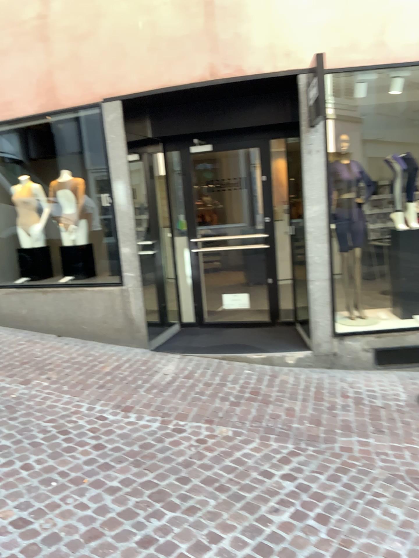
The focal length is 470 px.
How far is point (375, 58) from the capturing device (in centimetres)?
408

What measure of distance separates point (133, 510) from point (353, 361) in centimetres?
277

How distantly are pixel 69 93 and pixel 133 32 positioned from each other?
0.87 meters

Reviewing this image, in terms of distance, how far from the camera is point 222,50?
13.5 feet

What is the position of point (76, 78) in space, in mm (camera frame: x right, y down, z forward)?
(-1315, -1954, 4594)

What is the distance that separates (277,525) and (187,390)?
177 centimetres

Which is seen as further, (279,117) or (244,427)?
(279,117)

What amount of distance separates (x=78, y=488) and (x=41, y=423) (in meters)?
0.90

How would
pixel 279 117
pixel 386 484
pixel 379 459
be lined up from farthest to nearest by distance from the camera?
pixel 279 117 > pixel 379 459 > pixel 386 484

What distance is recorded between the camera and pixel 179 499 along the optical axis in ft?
8.03

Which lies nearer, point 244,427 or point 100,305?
point 244,427

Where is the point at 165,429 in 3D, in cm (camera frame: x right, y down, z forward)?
(-31, 106, 325)

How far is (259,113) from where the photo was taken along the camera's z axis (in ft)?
15.6

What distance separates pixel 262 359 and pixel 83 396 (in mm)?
1701

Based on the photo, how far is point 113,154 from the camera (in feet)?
15.0

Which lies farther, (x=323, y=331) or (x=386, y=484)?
(x=323, y=331)

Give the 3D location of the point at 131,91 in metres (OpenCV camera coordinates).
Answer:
(-0.74, -1.74, 4.37)

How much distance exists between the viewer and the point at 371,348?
14.6ft

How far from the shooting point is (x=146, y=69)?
432cm

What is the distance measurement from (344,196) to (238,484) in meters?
3.08

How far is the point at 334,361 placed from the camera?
14.7 feet

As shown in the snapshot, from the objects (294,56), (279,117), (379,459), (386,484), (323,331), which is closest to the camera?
(386,484)

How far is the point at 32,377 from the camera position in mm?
4102
